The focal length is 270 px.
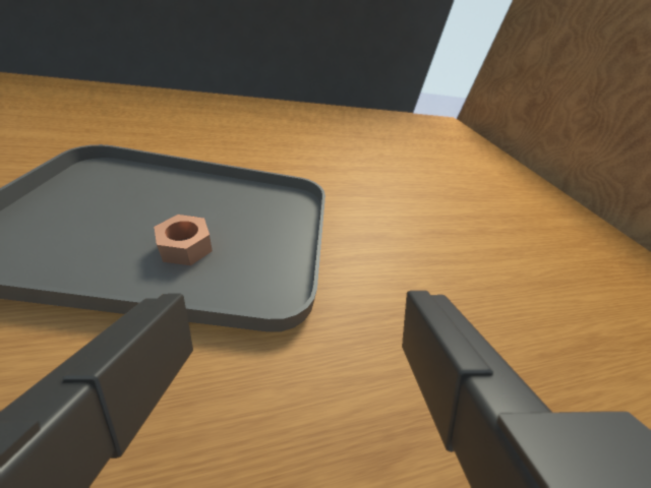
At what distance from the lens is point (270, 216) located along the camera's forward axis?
24.0cm

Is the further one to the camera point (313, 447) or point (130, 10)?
point (130, 10)

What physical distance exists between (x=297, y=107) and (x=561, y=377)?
1.572 ft

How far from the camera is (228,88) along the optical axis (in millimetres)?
599

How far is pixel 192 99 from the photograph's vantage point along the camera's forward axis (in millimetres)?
417

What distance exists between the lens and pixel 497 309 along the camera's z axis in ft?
0.68

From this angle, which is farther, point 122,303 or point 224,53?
point 224,53

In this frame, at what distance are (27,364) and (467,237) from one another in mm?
324

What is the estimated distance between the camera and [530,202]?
346 mm

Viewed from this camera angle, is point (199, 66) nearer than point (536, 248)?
No

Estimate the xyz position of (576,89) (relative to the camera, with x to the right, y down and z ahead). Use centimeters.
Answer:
(35.3, -21.7, 38.2)

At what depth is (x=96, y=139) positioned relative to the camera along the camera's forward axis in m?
0.29

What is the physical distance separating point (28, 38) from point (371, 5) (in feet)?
2.08

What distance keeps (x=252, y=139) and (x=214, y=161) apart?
2.91 inches

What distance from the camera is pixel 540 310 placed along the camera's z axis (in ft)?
0.70

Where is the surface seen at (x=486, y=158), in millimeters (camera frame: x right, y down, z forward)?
(260, -138, 436)

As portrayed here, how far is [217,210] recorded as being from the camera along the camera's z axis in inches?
9.18
